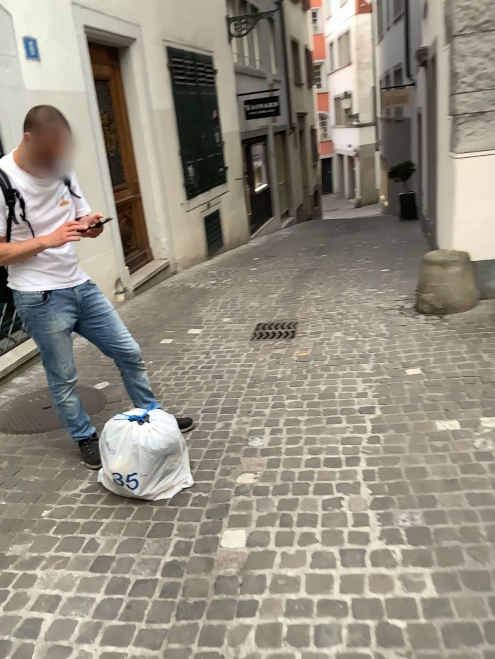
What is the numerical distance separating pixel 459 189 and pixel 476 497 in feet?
9.56

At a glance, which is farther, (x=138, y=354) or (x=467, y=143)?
(x=467, y=143)

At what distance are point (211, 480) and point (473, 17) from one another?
12.8 feet

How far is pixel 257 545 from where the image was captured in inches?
86.9

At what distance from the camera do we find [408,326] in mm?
4392

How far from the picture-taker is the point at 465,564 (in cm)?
197

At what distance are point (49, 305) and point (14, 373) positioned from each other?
190cm

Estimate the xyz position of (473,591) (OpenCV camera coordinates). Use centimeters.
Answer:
(73, 84, 185)

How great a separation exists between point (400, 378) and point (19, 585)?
235cm

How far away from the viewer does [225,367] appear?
4082mm

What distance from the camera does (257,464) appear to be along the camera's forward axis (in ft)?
9.10

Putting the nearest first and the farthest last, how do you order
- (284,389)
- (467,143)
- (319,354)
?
(284,389) < (319,354) < (467,143)

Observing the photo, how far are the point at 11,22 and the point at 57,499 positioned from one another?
3726 mm

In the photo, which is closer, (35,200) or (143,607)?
(143,607)

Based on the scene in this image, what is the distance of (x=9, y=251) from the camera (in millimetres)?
2478

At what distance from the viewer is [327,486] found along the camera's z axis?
2.52 meters

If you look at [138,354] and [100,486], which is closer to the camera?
[100,486]

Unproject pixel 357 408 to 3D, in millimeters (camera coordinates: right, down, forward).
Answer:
(613, 439, 3205)

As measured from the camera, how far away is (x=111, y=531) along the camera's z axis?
239 cm

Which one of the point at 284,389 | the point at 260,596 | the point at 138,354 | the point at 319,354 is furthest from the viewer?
the point at 319,354

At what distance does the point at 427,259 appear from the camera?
4.60 m

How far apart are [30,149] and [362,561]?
81.5 inches

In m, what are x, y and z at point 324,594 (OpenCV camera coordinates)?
(0.26, 0.89, 1.92)
